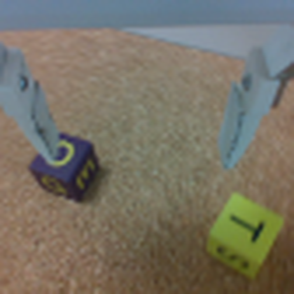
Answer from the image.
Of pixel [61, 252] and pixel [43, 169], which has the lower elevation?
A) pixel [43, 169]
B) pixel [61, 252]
B) pixel [61, 252]
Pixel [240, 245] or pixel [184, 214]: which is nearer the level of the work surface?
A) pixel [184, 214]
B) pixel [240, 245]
A) pixel [184, 214]
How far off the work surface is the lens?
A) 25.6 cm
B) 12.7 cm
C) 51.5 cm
A) 25.6 cm
